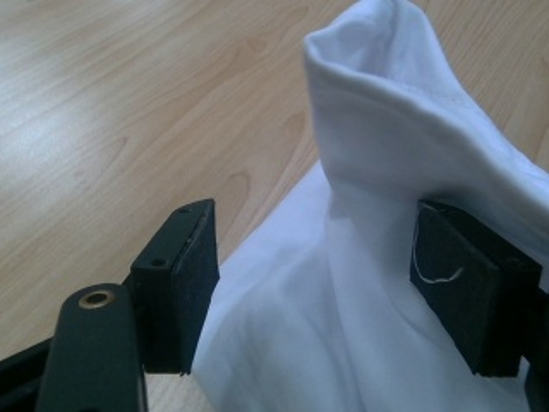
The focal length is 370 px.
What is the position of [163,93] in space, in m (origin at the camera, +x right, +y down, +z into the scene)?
(-0.062, -0.063, 0.210)

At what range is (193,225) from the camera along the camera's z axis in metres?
0.088

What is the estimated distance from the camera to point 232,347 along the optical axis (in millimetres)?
128

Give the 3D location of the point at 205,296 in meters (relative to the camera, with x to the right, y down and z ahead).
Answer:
(-0.017, 0.022, 0.092)

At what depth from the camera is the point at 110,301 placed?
0.066 m

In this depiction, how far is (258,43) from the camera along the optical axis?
0.779 feet

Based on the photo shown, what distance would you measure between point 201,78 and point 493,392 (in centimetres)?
20.1

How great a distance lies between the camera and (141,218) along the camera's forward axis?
0.535 ft

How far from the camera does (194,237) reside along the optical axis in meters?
0.084

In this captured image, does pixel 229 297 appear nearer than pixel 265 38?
Yes

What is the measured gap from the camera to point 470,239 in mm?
76

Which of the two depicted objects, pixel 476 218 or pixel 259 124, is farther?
pixel 259 124

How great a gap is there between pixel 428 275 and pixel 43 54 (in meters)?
0.253

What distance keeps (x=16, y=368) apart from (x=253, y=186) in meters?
0.121

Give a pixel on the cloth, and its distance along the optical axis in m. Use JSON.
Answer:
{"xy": [366, 282], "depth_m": 0.130}

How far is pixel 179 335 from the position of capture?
0.239 feet

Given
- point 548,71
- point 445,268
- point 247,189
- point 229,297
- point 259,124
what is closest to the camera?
point 445,268

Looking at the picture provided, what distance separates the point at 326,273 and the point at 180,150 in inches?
3.81
